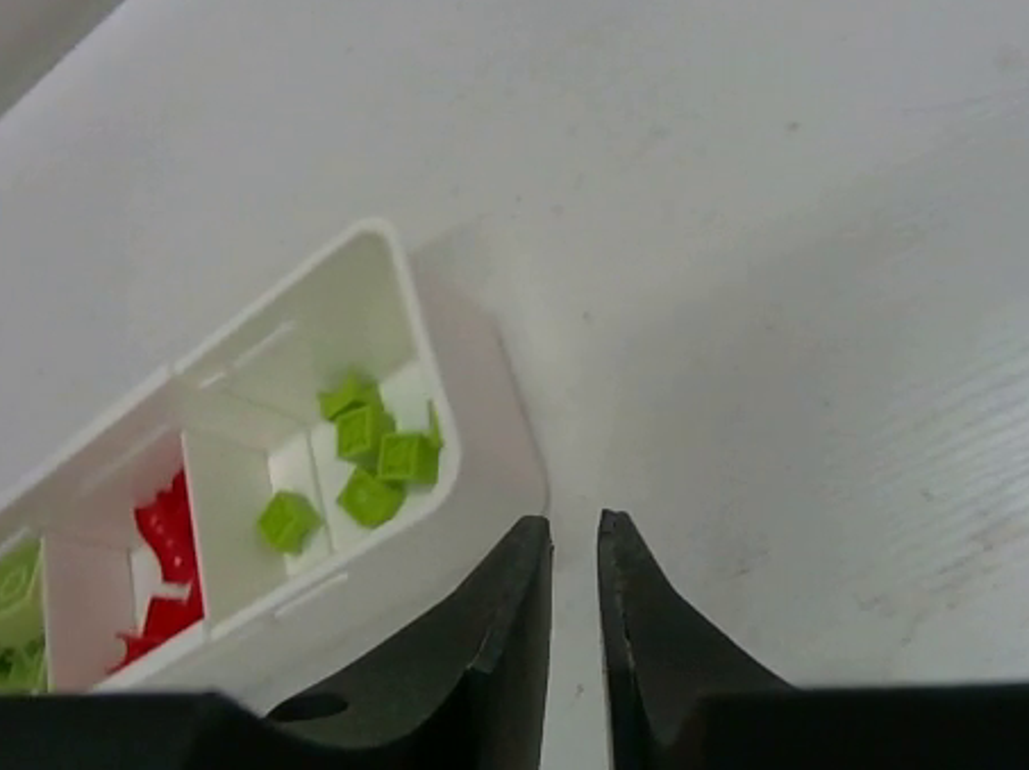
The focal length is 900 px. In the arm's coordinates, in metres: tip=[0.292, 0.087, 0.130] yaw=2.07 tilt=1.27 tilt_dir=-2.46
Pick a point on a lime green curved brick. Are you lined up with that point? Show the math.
Lime green curved brick: pixel (7, 609)
Spot straight below the gripper: (804, 607)
Error right in the picture ~ -0.290 m
Error up in the picture ~ 0.015 m
Picture right, in the arm's axes = (cos(yaw), sin(yaw)) = (cos(2.07), sin(2.07)) = (-0.479, 0.878)
Picture up, in the arm's axes = (-sin(yaw), cos(yaw)) = (-0.878, -0.479)
Move = error right * picture right + error up * picture up = -0.290 * (-0.479, 0.878) + 0.015 * (-0.878, -0.479) = (0.126, -0.262) m
Goal = tip + move = (0.292, 0.087) + (0.126, -0.262) = (0.418, -0.175) m
Length of the move = sqrt(0.126**2 + (-0.262)**2) = 0.291 m
Lined up (within 0.02 m)? 0.291 >= 0.02, so no
